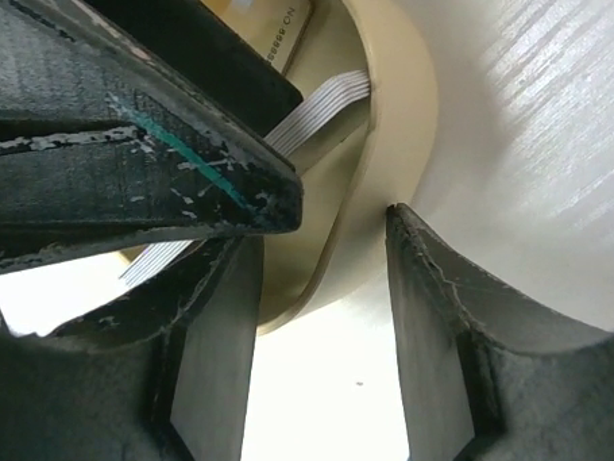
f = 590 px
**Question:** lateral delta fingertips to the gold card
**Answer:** 0.018 m left to line up with the gold card.

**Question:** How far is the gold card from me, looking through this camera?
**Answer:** Somewhere near 0.172 m.

